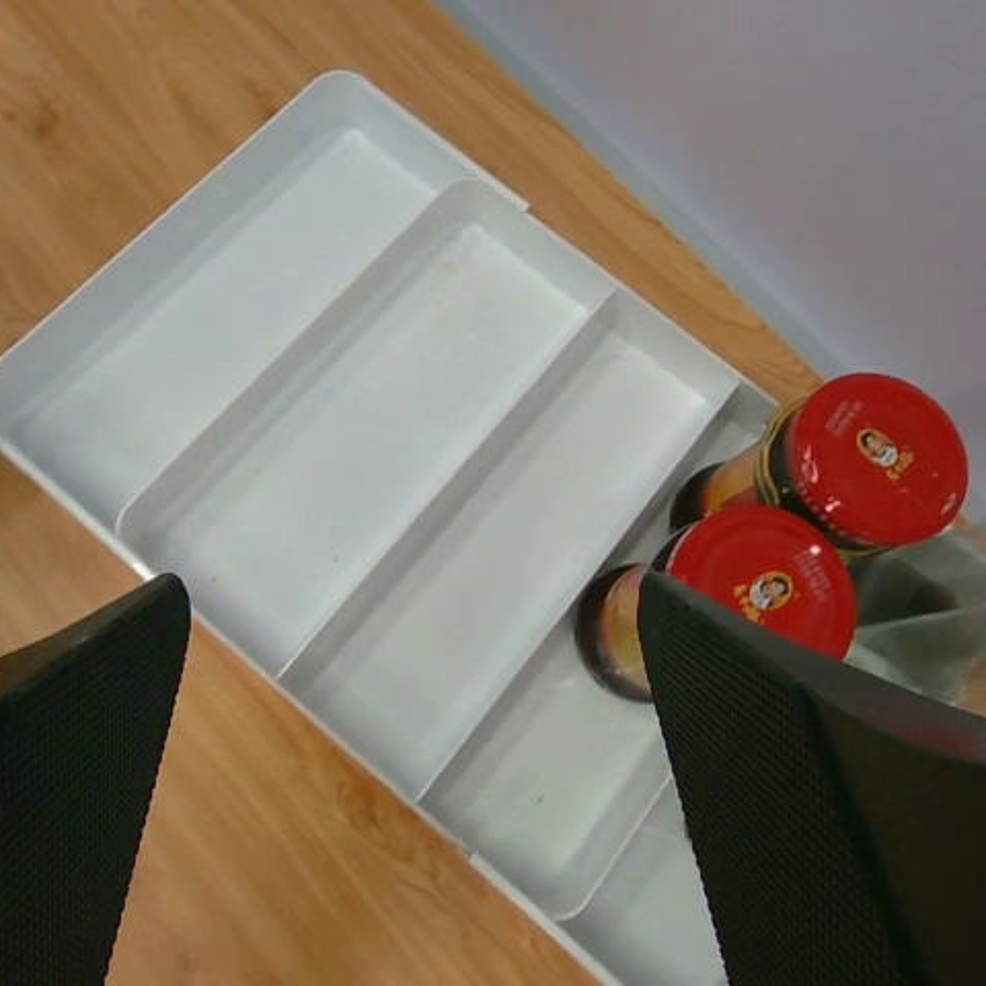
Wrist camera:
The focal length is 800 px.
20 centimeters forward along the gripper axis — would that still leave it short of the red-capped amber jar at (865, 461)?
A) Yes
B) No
B

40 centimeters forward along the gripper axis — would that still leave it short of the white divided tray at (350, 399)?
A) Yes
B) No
B

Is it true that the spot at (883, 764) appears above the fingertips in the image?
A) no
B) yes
A

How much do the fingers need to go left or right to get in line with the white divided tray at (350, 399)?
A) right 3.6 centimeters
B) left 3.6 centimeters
B

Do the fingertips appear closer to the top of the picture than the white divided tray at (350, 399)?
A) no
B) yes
A

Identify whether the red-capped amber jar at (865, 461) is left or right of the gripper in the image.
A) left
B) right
B

